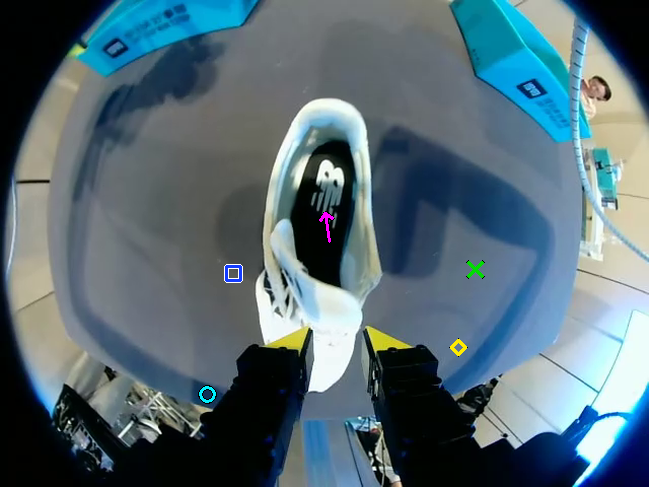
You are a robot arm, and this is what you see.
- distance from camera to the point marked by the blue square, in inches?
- Its depth is about 8.9 inches.
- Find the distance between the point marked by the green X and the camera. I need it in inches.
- Maybe 11.1 inches.
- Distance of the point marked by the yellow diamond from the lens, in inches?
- The depth is 12.1 inches.
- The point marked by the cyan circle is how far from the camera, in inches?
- About 9.6 inches.
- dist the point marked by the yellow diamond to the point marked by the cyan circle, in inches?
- Approximately 17.4 inches.
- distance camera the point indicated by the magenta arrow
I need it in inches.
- It's roughly 7.6 inches from the lens.
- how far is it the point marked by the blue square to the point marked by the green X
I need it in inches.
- Roughly 13.3 inches in a straight line.
